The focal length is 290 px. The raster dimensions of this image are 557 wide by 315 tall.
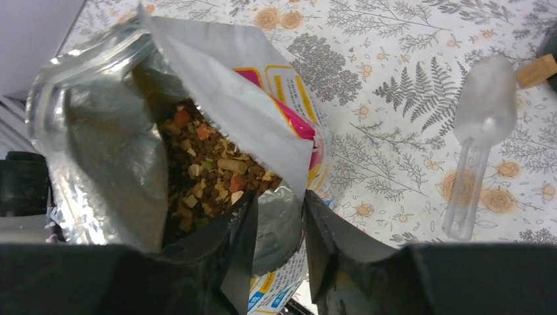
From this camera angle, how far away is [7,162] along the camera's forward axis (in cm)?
36.5

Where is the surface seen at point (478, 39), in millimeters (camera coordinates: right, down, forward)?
(253, -155, 359)

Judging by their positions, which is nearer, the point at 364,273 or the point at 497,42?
the point at 364,273

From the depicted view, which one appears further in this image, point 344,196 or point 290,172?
point 344,196

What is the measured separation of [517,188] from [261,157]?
0.35 metres

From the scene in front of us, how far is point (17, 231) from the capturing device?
530 mm

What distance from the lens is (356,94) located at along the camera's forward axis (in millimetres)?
393

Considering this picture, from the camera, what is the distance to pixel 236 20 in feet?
1.51

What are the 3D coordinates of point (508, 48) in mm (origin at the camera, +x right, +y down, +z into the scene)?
(282, -140, 349)

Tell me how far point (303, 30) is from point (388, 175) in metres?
0.25

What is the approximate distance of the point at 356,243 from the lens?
7.8 centimetres

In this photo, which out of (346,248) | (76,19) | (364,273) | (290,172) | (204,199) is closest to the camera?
(364,273)

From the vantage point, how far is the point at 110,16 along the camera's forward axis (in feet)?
1.76

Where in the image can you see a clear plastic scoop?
(483, 131)

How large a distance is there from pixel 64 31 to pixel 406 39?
2.185 ft

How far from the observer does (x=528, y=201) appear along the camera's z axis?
1.064 ft

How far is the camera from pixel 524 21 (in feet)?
1.14

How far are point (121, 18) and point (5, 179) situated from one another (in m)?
0.34
